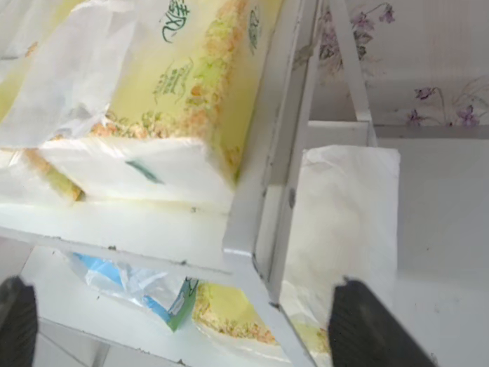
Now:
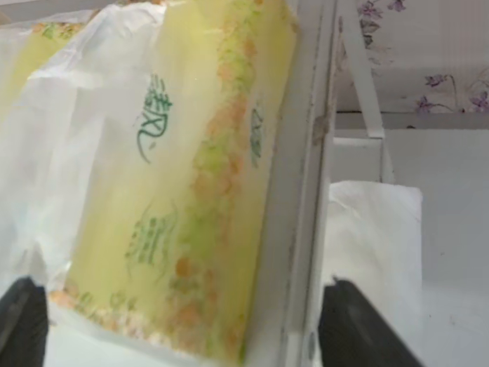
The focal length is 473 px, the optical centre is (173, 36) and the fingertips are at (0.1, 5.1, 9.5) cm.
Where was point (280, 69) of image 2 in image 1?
out of view
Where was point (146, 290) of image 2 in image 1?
[169, 107]
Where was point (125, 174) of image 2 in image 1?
[152, 51]
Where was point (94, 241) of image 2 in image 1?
[128, 89]
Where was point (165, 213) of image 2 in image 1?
[183, 64]
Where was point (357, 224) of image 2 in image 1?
[341, 179]
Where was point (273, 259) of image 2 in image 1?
[263, 116]
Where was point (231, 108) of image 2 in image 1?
[235, 0]
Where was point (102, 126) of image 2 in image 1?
[133, 27]
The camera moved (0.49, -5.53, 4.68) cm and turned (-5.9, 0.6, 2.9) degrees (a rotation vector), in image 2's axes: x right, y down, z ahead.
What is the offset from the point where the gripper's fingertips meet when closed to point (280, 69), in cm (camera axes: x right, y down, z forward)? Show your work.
Same point in image 1: out of view, so can't triangulate
Depth by eye ≈ 18.0 cm
Right of the camera = (x − centre x) × depth ÷ focal length = (280 − 173) × 18.0 ÷ 473 = 4.1 cm
Down from the camera = (y − centre y) × depth ÷ focal length = (69 − 36) × 18.0 ÷ 473 = 1.3 cm
From the fingertips = (right, down, depth) − fingertips = (4.1, 1.3, 18.0) − (0.1, 5.1, 9.5) = (4.0, -3.8, 8.5) cm
If I closed now, would that point be between the fingertips? no
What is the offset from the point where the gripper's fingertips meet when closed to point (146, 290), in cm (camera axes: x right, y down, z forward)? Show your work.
Same point in image 1: (169, 107)
Lens distortion: small
Corrected for the turn = (169, 107) rotated by (5.9, -0.6, -2.9) degrees = (166, 58)
Parallax in y = 58 − 290 = -232 px
Pixels from centre = 58 − 36 = 22 px
Depth = (focal length × move down − pixels from centre × move ahead) ÷ parallax = (473 × (-5.53) − 22 × 4.68) ÷ (-232) = (-2615.69 − 102.96) ÷ (-232) = -2718.65 ÷ (-232) = 11.7 cm
Right of the camera ≈ -0.7 cm
Down from the camera ≈ 5.9 cm
From the fingertips = (right, down, depth) − fingertips = (-0.7, 5.9, 11.7) − (0.1, 5.1, 9.5) = (-0.8, 0.8, 2.2) cm
If I closed now, would that point be between the fingertips? no
